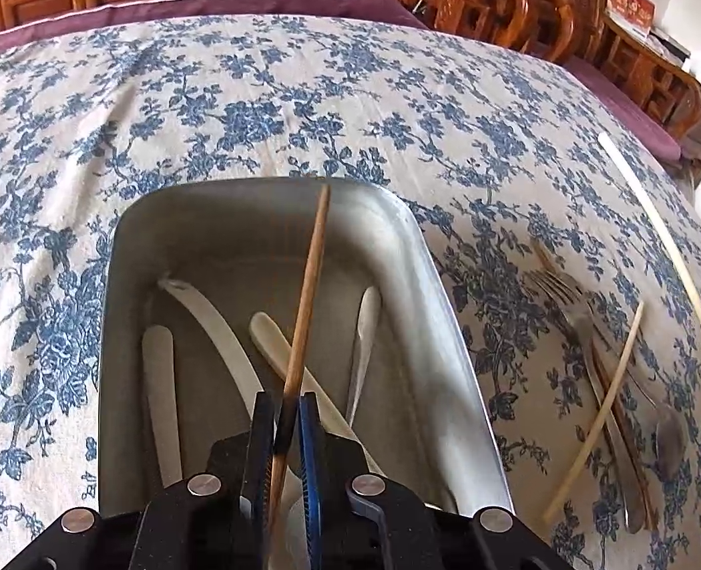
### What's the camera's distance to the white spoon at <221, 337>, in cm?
roughly 16.8 centimetres

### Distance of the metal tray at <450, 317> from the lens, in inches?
roughly 5.7 inches

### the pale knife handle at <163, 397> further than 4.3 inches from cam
yes

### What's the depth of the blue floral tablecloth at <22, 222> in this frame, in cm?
roughly 19.2 centimetres

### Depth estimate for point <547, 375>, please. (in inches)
roughly 8.1 inches

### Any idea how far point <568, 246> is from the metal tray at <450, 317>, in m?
roughly 0.190 metres

